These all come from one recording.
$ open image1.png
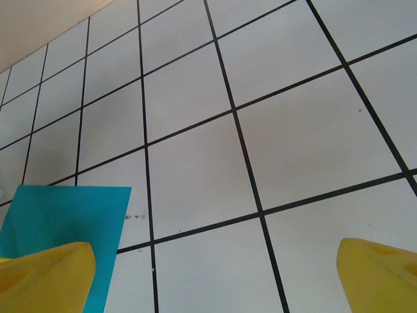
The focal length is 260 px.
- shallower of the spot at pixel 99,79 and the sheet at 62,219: sheet at 62,219
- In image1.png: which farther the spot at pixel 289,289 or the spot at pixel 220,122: spot at pixel 220,122
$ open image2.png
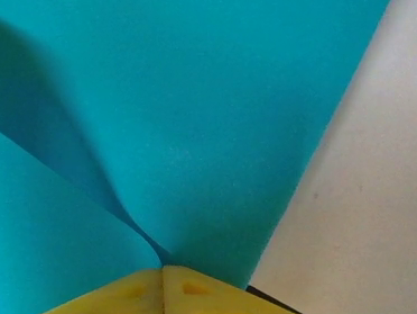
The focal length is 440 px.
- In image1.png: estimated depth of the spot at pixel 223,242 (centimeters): 20
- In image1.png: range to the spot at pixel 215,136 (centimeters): 24
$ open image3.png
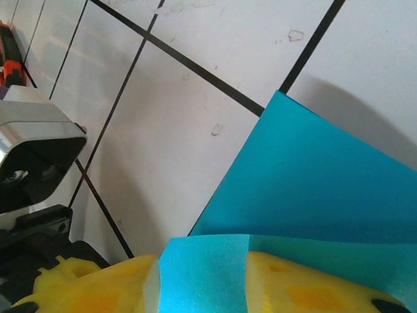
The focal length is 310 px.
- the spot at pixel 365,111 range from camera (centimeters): 10
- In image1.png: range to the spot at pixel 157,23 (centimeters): 34
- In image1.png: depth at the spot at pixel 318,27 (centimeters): 24
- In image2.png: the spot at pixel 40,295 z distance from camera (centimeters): 10
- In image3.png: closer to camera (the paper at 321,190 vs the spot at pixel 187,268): paper at 321,190
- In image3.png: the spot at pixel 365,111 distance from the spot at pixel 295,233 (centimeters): 4
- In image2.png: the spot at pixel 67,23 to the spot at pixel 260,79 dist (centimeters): 5
